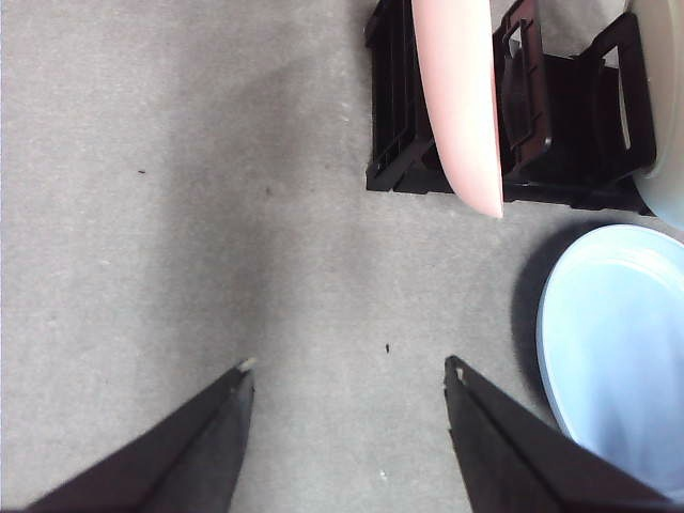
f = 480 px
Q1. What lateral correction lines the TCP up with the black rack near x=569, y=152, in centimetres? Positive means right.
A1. 15.7

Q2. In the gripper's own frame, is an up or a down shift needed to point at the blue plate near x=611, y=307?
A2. down

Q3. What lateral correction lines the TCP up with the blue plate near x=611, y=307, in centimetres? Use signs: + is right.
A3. 18.7

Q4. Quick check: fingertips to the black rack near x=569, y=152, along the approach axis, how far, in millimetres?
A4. 252

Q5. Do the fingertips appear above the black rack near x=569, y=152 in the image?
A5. no

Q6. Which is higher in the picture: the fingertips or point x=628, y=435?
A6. the fingertips

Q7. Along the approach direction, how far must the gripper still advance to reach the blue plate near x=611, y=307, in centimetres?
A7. 21.2

